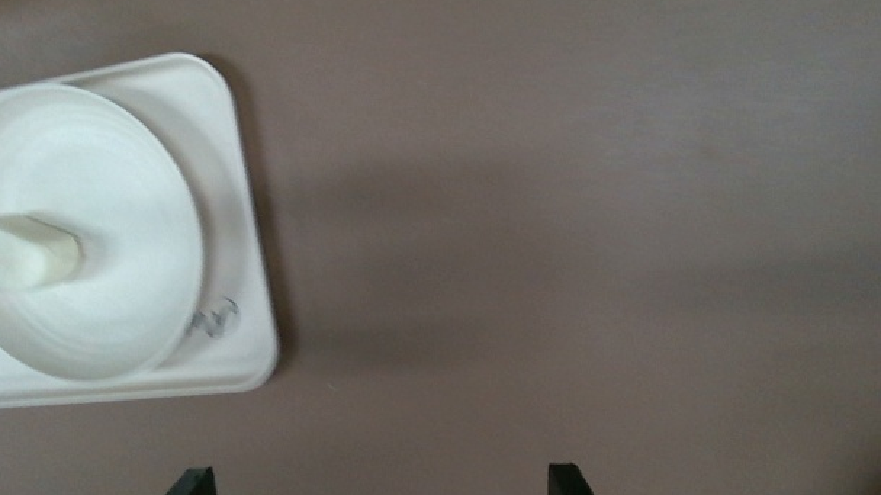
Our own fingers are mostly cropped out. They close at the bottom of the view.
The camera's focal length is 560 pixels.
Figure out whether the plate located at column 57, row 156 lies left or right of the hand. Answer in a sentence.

Relative to my fingers, the plate located at column 57, row 156 is on my left.

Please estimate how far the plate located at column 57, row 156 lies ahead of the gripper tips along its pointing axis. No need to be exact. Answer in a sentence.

Looking down the gripper's axis, the fingertips are behind the plate located at column 57, row 156 by 0.24 m.

